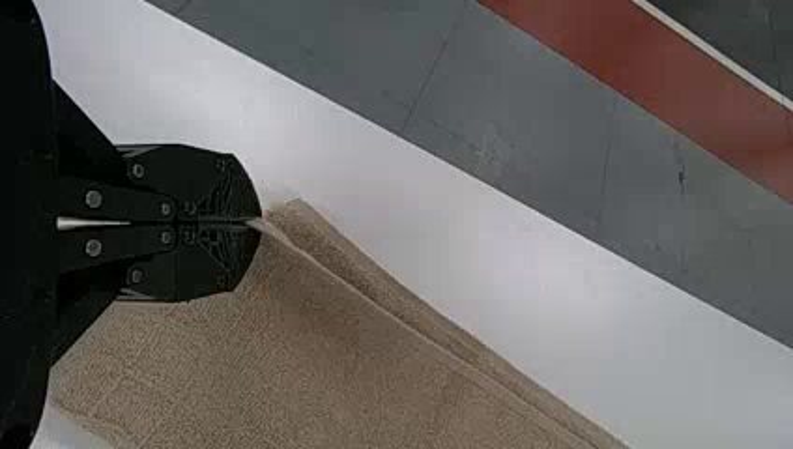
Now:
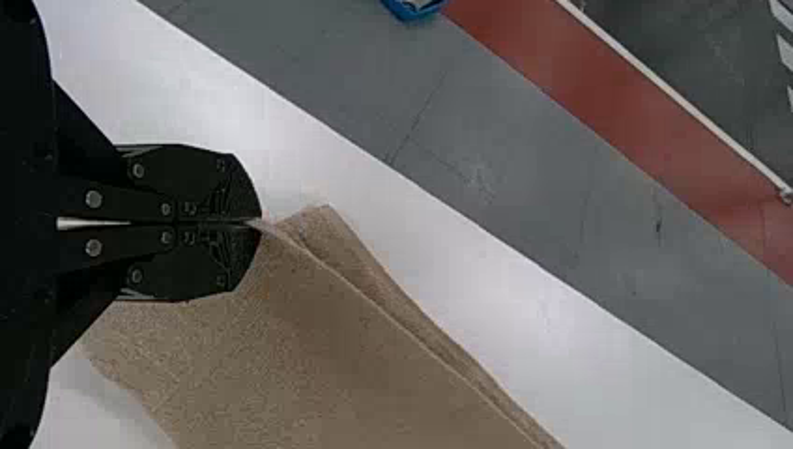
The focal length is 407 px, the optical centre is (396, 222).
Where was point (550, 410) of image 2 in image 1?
[582, 374]
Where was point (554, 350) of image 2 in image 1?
[582, 311]
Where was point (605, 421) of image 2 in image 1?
[641, 381]
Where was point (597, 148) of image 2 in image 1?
[612, 103]
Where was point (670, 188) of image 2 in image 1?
[693, 137]
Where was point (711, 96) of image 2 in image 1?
[733, 35]
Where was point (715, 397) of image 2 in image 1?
[761, 347]
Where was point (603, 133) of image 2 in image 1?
[617, 86]
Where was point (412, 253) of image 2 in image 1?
[420, 220]
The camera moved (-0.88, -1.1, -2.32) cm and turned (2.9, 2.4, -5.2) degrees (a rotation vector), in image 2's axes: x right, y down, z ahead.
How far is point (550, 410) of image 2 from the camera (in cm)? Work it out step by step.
Match in image 1: (582, 374)
Lens distortion: small
With the camera's turn undone = (582, 374) rotated by (-2.9, -2.4, 5.2) degrees = (550, 411)
Parallax in y = 411 - 410 = 1 px, too small to triangulate
Depth by eye ≈ 35.9 cm
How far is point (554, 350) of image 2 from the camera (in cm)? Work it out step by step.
Match in image 1: (582, 311)
Lens distortion: small
With the camera's turn undone = (582, 311) rotated by (-2.9, -2.4, 5.2) degrees = (554, 347)
Parallax in y = 347 - 350 = -3 px, too small to triangulate
Depth by eye ≈ 38.6 cm
